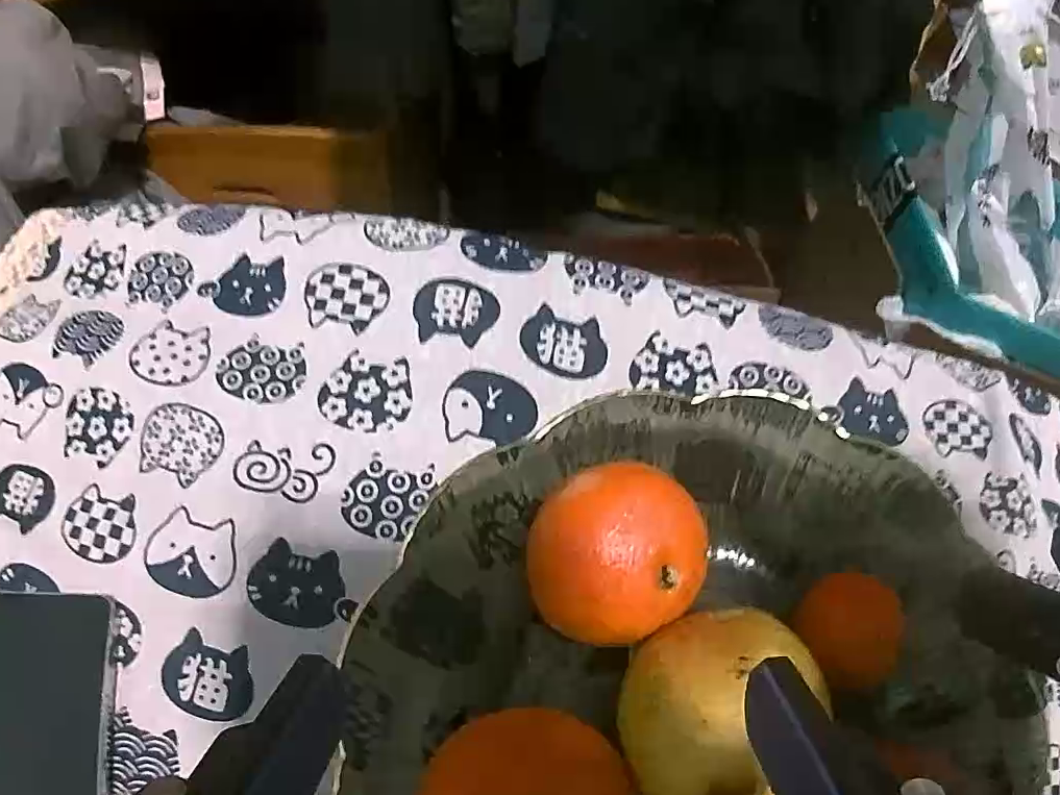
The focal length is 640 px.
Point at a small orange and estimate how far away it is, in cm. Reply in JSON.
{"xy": [617, 544], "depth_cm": 19.0}
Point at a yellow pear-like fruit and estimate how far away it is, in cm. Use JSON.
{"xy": [681, 723], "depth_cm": 16.4}
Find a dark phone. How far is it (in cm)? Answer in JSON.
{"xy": [44, 675], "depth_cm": 18.8}
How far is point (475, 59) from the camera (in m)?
0.399
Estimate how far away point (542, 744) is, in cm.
17.1
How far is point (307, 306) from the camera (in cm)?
27.1
